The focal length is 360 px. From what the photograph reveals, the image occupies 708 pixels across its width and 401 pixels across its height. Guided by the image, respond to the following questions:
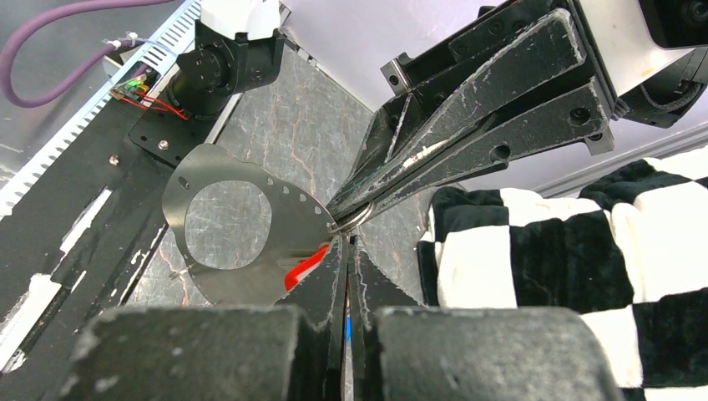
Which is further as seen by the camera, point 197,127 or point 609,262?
point 609,262

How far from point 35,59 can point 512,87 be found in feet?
1.476

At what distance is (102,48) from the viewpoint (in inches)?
15.89

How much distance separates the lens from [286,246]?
0.577 feet

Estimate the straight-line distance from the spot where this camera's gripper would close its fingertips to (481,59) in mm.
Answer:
102

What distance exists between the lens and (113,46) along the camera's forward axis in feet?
1.353

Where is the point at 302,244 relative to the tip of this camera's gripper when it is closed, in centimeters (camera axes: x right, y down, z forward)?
(-2.2, 0.4, 2.3)

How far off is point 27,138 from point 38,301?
0.152 meters

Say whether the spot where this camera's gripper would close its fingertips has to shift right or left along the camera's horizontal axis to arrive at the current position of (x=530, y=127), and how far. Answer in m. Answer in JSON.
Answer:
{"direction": "right", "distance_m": 0.076}

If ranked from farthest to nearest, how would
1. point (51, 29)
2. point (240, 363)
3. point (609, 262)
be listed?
point (609, 262) > point (51, 29) > point (240, 363)

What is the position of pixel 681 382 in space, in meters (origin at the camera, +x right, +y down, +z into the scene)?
(0.431, 0.236, 0.470)

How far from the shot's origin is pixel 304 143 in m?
0.566

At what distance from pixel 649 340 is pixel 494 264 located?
208 millimetres

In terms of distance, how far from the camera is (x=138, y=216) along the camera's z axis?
1.215 feet

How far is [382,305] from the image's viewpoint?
0.254 feet

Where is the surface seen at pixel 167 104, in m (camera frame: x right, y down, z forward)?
(-0.217, -0.114, 0.421)

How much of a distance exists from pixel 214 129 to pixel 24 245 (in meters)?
0.234

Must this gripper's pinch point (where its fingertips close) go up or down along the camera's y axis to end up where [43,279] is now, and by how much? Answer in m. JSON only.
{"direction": "down", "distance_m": 0.049}

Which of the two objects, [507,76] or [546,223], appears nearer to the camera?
[507,76]

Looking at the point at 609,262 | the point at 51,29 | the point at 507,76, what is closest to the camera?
the point at 507,76

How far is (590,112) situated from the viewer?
0.141m

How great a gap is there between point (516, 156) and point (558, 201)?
0.548m

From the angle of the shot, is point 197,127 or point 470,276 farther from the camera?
point 470,276

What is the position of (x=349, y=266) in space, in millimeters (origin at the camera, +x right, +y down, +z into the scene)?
(-1, 19, 108)

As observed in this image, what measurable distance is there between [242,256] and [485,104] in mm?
354

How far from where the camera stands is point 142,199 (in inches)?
14.89

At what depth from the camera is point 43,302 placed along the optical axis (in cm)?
30.0
